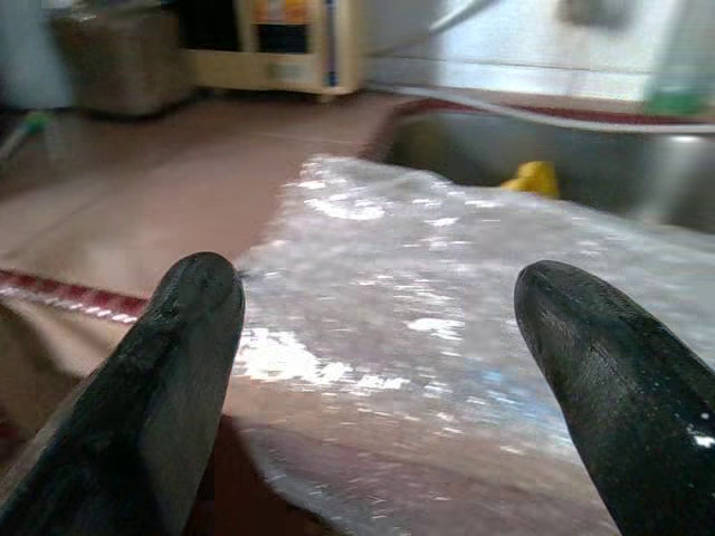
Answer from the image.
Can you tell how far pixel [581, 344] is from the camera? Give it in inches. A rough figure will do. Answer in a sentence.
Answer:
The range from the camera to pixel [581, 344] is 3 in.
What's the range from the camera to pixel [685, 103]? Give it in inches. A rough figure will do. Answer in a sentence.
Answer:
Pixel [685, 103] sits 22 in from the camera.
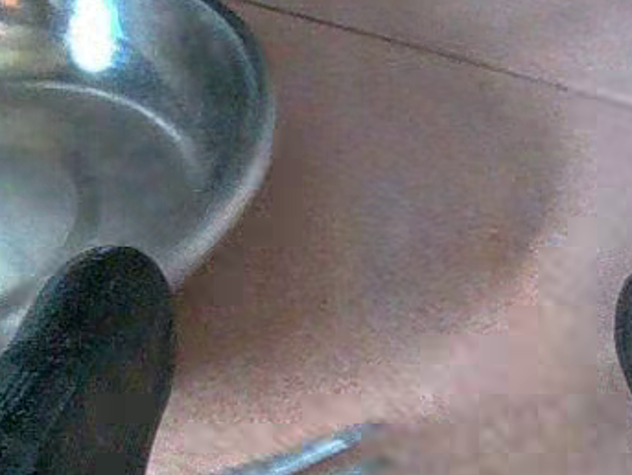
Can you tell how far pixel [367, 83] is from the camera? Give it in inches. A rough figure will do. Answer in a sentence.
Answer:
The range from the camera to pixel [367, 83] is 9 in.
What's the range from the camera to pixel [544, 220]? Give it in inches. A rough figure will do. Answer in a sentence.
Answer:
Pixel [544, 220] sits 7 in from the camera.
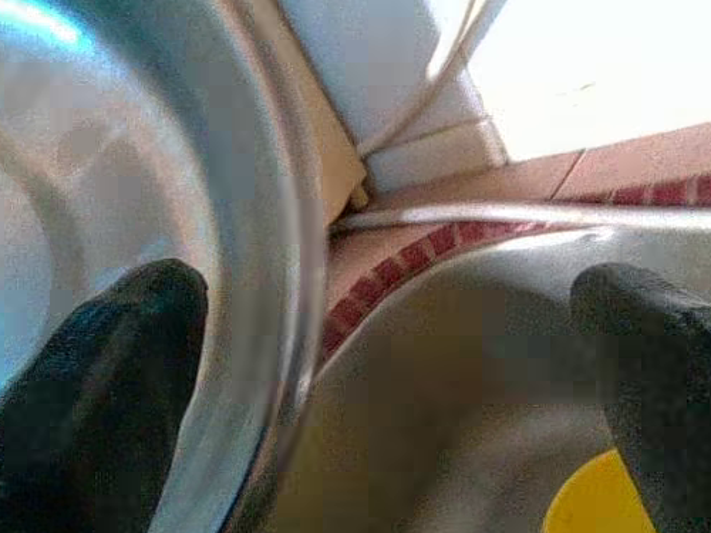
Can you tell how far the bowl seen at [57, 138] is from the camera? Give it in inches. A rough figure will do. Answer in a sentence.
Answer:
The range from the camera to the bowl seen at [57, 138] is 5 in.
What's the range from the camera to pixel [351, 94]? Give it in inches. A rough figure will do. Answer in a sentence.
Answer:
Pixel [351, 94] sits 17 in from the camera.
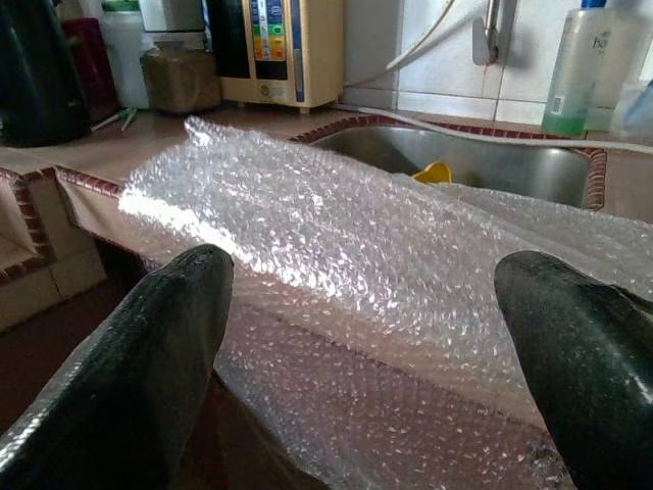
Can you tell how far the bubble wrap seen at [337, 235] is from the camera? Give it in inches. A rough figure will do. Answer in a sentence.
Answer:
The range from the camera to the bubble wrap seen at [337, 235] is 12 in.
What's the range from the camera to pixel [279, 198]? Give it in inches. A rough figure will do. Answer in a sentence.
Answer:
Pixel [279, 198] sits 14 in from the camera.
